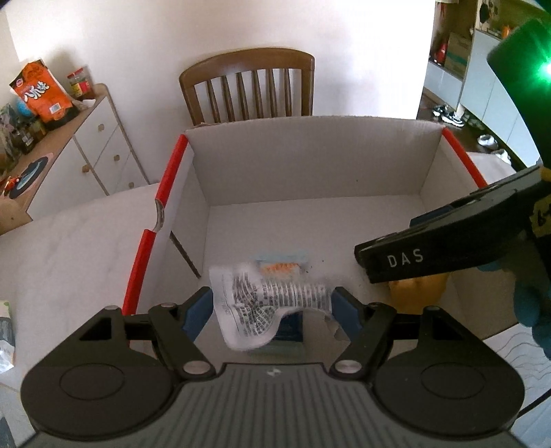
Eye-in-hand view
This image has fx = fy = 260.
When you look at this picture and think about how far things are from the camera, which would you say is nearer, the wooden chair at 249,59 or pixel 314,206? Looks like pixel 314,206.
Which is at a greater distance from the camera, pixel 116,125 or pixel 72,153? Pixel 116,125, it's more distant.
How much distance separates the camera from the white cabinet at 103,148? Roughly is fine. Roughly 27 inches from the viewpoint.
